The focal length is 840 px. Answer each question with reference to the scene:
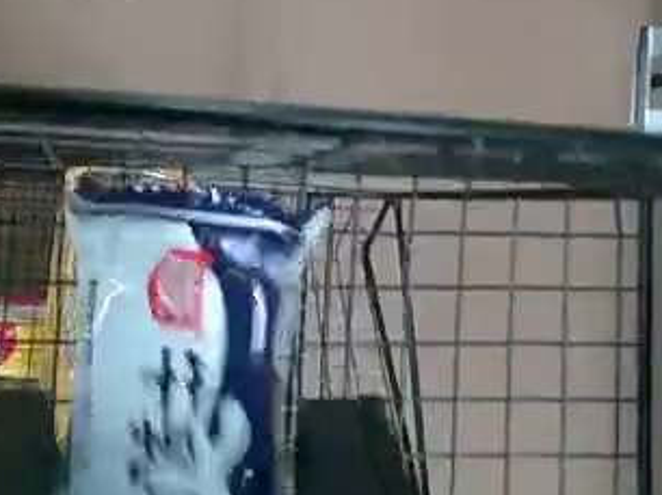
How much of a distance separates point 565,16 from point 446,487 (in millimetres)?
331

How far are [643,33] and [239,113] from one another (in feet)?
1.893

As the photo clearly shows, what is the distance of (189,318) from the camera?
119 millimetres

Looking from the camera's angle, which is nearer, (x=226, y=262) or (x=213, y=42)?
(x=226, y=262)

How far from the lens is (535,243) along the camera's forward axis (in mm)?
593

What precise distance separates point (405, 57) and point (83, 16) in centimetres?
21.3

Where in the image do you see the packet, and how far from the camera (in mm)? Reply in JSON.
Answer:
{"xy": [174, 394], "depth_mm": 120}

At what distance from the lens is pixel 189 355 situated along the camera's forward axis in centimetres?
12.0

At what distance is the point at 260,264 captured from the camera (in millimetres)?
121

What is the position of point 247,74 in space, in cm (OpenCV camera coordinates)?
(-5.4, -11.1, 53.0)

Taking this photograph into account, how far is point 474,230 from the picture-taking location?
22.81 inches

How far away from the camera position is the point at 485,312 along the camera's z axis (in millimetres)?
586

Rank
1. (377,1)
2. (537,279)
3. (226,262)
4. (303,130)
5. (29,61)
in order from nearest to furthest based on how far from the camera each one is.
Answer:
(303,130), (226,262), (29,61), (377,1), (537,279)

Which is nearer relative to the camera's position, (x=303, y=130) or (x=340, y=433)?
(x=303, y=130)

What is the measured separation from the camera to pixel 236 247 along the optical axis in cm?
12.0

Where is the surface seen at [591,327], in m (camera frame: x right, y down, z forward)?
(0.178, 0.054, 0.609)

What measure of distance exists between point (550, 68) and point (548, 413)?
23.8cm

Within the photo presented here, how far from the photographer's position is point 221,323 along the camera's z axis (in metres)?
0.120
